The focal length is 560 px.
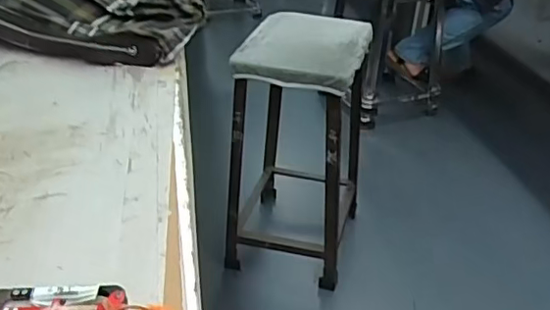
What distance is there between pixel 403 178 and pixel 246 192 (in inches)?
21.84

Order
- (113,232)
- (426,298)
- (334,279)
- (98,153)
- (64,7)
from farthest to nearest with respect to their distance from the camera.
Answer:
(426,298), (334,279), (64,7), (98,153), (113,232)

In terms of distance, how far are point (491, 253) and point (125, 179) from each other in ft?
4.854

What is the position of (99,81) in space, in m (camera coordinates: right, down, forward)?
(-0.181, -0.076, 0.590)

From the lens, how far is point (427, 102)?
1.956 m

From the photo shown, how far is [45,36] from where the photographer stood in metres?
0.640

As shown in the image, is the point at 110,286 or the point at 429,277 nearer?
the point at 110,286

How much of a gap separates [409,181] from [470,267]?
0.321 meters

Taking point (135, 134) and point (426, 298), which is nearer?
point (135, 134)

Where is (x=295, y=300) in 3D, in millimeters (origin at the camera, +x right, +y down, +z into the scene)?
(48, 332, 1292)

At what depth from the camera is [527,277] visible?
1.624 m

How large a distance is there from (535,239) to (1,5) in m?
1.621

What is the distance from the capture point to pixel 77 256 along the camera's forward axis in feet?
1.223

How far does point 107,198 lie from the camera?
0.426 metres

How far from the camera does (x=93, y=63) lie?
2.032 feet

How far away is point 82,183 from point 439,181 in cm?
154.5

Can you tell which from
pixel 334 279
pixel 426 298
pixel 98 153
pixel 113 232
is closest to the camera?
pixel 113 232

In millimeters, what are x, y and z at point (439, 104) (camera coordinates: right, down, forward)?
(584, -179, 1978)

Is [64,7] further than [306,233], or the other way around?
[306,233]

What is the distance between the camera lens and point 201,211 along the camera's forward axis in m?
1.312

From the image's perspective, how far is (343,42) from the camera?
1.196 m

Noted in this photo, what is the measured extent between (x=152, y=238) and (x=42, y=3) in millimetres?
417

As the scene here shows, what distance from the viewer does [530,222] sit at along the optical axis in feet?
5.870
